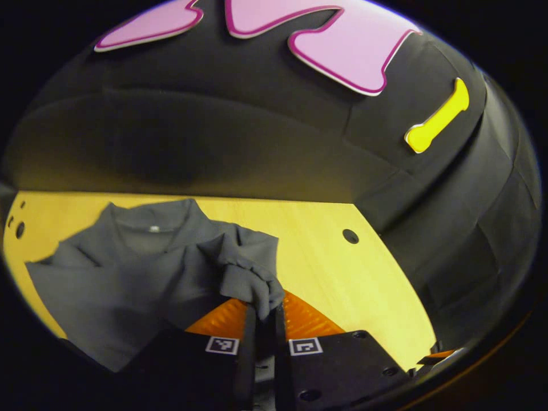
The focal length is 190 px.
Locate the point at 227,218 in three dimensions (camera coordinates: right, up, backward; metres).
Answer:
(-0.083, -0.027, -0.319)

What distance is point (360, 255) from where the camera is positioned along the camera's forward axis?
1.242 feet

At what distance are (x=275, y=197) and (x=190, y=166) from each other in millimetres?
200

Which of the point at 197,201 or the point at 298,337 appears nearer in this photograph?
the point at 298,337

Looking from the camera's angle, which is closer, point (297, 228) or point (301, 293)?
point (301, 293)

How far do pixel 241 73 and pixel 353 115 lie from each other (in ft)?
0.502

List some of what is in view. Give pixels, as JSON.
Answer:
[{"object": "sleeve", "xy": [240, 274]}]

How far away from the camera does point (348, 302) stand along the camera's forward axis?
0.269m

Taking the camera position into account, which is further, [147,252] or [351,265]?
[351,265]

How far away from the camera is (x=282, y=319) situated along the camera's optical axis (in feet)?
0.275

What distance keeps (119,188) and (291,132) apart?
0.961ft

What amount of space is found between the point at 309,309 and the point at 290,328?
0.082ft

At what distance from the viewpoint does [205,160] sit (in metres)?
0.234

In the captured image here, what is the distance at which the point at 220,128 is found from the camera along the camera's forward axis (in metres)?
0.192

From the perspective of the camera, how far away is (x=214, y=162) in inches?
9.61

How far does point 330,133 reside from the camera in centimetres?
23.1

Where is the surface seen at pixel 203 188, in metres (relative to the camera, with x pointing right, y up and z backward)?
(-0.121, 0.035, -0.296)

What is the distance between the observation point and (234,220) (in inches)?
12.75
